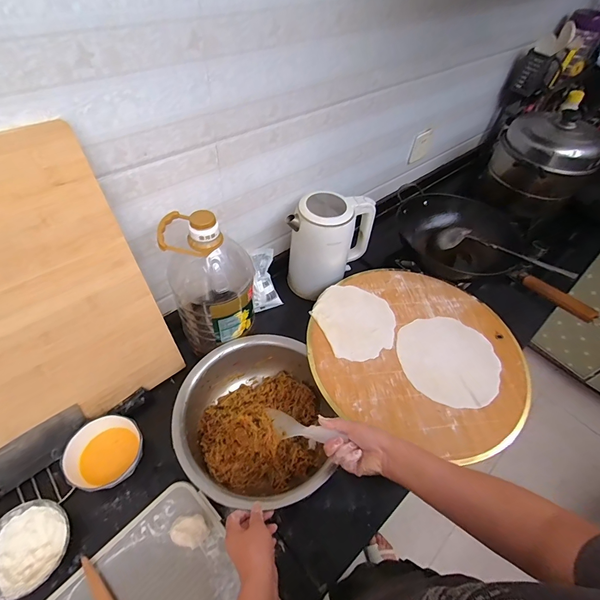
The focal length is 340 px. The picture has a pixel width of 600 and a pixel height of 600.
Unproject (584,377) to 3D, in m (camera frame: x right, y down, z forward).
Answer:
(1.326, 0.363, 1.587)

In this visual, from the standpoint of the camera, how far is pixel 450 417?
63.2 cm

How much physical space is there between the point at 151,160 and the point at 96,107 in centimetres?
10.5

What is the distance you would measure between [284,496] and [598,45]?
6.734 feet

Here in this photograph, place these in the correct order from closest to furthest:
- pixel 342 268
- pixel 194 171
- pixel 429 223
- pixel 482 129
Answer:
1. pixel 194 171
2. pixel 342 268
3. pixel 429 223
4. pixel 482 129

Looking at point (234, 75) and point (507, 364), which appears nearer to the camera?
point (234, 75)

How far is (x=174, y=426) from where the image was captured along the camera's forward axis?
59.3cm

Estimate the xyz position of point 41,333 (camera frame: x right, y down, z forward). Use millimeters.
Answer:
(-399, 51, 525)

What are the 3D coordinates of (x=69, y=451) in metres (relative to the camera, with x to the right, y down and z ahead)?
(-0.393, 0.258, 0.580)

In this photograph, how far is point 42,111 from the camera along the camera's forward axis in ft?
1.382

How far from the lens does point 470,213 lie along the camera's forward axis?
1.014 m

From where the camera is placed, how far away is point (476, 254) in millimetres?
940

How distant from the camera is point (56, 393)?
58.4 cm

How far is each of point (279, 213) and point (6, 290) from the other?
1.829 ft

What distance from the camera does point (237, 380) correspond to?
74.5cm

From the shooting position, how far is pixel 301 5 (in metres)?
0.568

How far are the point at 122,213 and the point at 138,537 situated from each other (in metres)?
0.536

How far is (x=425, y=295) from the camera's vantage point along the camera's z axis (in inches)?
32.33

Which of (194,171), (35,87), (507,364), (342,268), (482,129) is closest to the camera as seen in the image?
(35,87)

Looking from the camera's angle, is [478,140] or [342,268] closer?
[342,268]

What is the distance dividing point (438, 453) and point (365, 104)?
2.551 ft

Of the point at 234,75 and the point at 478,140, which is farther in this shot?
the point at 478,140

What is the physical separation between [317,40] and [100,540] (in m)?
0.955
